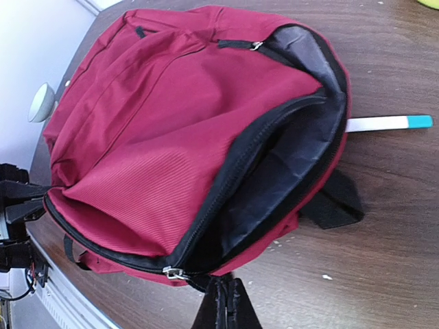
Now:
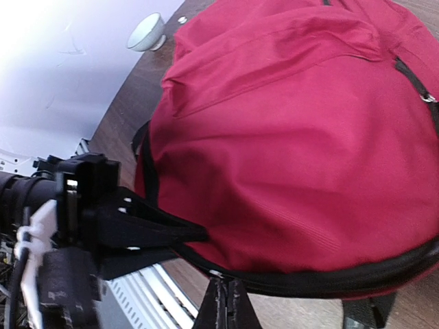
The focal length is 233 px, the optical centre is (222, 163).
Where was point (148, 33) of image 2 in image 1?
[41, 106]
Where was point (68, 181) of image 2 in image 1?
out of view
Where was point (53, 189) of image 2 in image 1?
out of view
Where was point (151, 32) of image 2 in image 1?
[43, 104]
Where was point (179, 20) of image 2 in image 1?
[65, 85]
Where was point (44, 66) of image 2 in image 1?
out of view
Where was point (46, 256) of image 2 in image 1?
on the gripper
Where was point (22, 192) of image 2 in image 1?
out of view
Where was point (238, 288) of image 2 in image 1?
on the gripper
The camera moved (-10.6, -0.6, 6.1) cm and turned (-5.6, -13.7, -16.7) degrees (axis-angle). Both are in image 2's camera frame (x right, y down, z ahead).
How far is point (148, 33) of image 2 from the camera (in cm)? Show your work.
In image 1: (41, 106)
Lens distortion: too large to triangulate
Estimated depth: about 44.6 cm
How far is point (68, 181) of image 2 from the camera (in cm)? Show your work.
In image 1: out of view, so can't triangulate
Estimated depth: about 11.5 cm
